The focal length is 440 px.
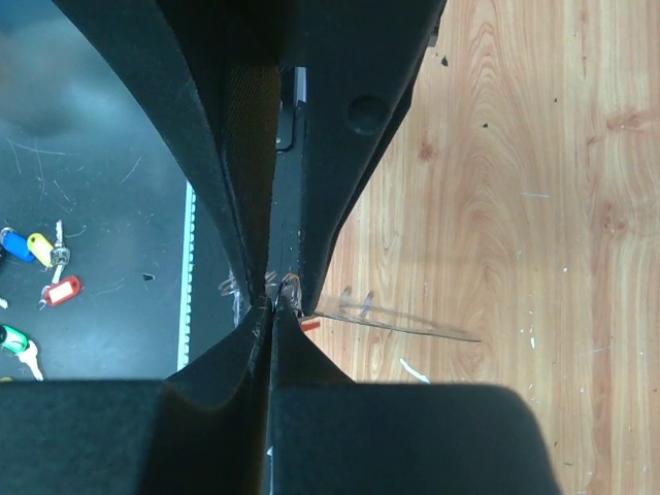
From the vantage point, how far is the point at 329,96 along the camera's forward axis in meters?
0.079

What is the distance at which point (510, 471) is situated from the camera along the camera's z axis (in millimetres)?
31

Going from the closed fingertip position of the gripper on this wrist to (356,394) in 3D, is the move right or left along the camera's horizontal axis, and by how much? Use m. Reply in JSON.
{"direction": "right", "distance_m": 0.021}

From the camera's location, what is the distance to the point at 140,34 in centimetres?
7.0

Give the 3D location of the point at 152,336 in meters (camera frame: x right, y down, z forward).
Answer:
(-0.194, 0.097, 0.468)

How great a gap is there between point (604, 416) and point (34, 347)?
58.9 centimetres

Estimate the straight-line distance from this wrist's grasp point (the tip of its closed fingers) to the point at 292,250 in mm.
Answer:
303

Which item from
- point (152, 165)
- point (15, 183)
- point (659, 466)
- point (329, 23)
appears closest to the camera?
point (329, 23)

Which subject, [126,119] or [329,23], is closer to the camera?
[329,23]

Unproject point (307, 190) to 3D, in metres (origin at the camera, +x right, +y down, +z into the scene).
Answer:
(-0.005, -0.013, 0.101)

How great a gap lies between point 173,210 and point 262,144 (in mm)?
385

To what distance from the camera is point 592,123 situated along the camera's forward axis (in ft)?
1.348

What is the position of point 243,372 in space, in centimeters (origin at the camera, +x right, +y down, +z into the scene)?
(-1.6, 2.3, 8.0)

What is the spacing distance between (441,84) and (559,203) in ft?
0.506

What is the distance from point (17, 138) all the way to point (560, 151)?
604mm

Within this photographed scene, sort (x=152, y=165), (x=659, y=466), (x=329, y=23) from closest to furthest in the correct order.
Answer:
(x=329, y=23) < (x=659, y=466) < (x=152, y=165)

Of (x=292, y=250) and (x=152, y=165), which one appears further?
(x=152, y=165)

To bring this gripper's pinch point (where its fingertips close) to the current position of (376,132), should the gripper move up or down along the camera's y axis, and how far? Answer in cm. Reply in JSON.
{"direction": "up", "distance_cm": 4.1}

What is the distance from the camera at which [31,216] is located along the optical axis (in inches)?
19.83

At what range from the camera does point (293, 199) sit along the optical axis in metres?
0.453

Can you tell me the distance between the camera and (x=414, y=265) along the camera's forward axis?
0.429 metres

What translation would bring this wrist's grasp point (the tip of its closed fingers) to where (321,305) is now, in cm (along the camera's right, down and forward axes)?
(0.9, 3.9, 29.4)

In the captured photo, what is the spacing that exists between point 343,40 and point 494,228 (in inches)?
15.01

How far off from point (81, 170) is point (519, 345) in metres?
0.499

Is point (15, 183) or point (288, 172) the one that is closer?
point (288, 172)

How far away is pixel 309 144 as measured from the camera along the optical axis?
3.56 inches

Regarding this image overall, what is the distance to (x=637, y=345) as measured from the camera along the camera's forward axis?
39.5 centimetres
